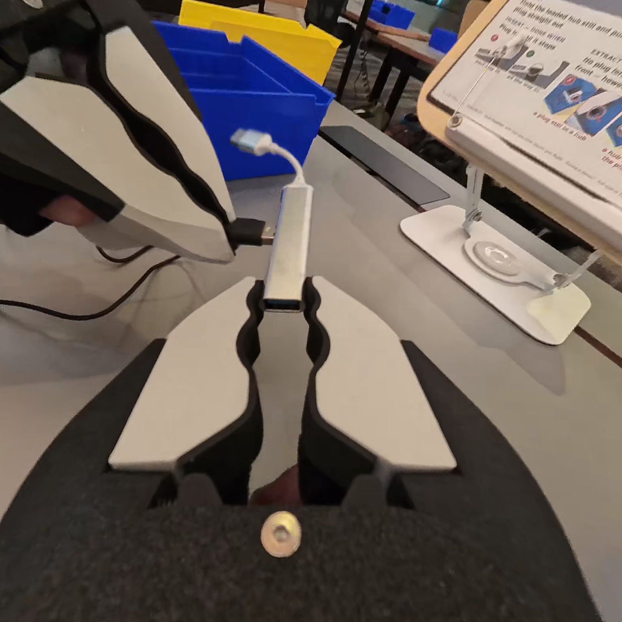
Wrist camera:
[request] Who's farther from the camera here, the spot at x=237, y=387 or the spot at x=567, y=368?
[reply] the spot at x=567, y=368
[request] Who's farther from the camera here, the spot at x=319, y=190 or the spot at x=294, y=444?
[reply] the spot at x=319, y=190
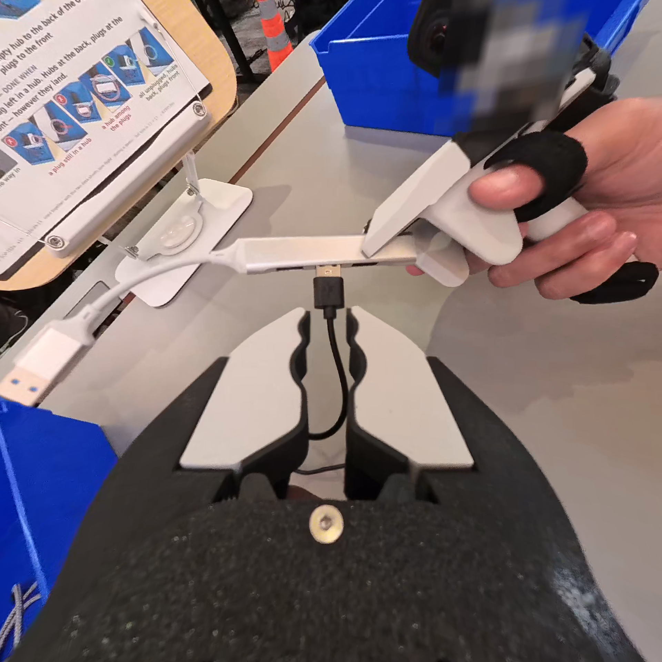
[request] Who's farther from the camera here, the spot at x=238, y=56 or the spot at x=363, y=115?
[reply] the spot at x=238, y=56
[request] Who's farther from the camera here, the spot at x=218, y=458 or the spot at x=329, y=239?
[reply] the spot at x=329, y=239
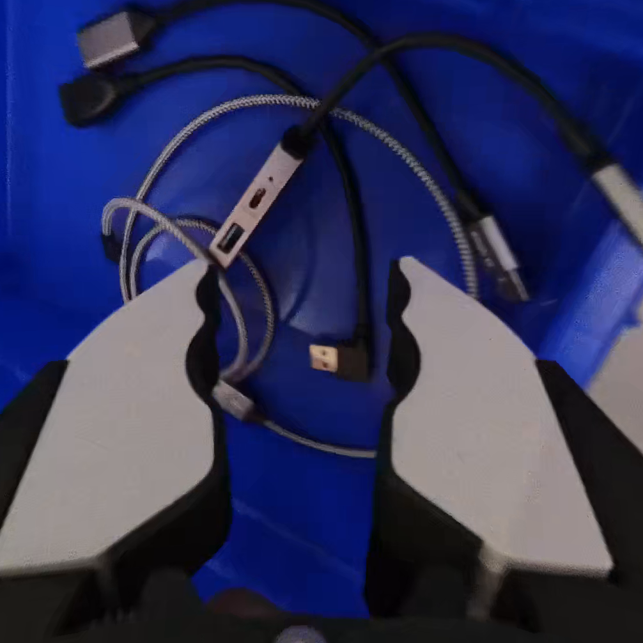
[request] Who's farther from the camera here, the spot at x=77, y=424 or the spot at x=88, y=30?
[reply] the spot at x=88, y=30
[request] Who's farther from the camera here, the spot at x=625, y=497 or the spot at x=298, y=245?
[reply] the spot at x=298, y=245
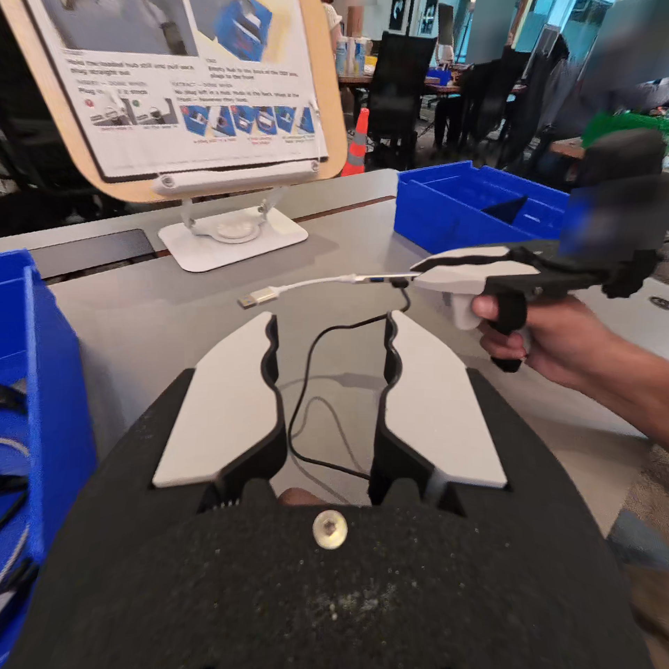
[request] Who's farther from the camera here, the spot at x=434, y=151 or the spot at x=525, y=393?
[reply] the spot at x=434, y=151
